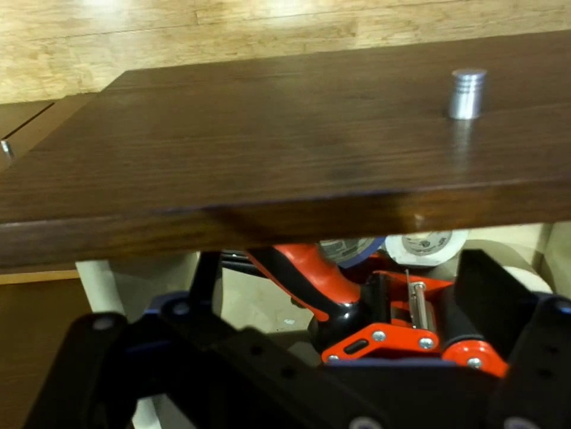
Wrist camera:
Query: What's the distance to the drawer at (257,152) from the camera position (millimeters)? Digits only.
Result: 156
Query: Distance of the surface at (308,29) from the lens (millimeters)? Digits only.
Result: 1037
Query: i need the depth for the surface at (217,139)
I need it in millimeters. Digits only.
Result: 170
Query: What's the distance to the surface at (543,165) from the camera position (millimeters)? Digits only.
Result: 133
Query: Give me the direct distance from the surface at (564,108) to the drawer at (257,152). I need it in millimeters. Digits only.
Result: 122
